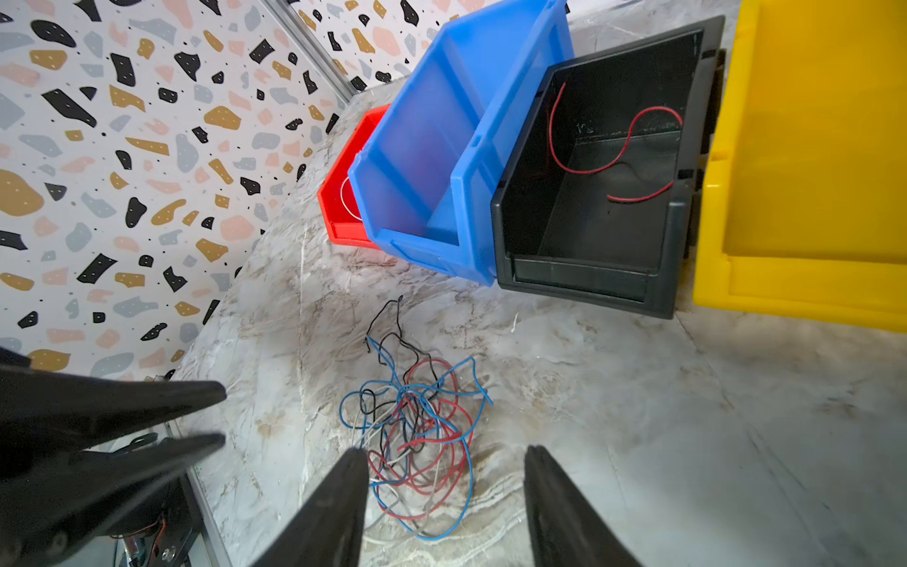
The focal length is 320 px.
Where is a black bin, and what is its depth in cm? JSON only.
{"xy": [581, 246], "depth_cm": 26.9}
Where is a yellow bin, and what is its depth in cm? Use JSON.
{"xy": [776, 166], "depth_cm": 21.7}
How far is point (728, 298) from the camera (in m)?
0.174
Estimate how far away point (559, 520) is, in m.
0.070
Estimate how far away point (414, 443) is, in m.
0.268
